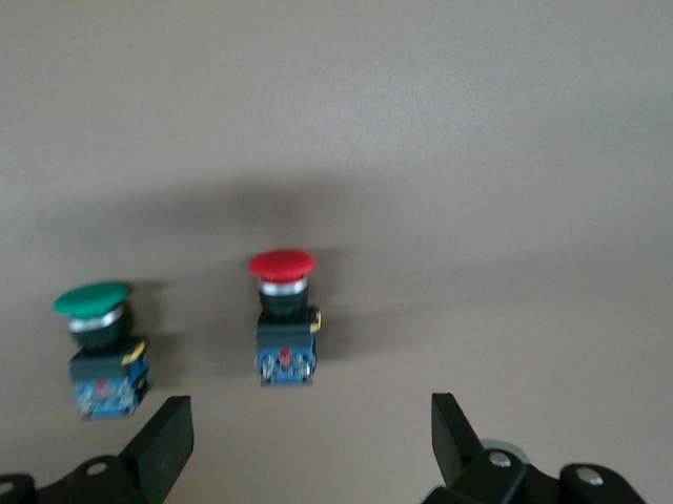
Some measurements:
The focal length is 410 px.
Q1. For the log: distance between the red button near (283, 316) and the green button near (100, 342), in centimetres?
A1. approximately 11.1 centimetres

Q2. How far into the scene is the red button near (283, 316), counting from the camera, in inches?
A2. approximately 9.6 inches

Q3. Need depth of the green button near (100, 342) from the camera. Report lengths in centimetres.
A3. approximately 24.2 centimetres

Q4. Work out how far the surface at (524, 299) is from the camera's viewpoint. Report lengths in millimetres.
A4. approximately 267 millimetres

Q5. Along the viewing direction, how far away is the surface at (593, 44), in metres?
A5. approximately 0.231 metres

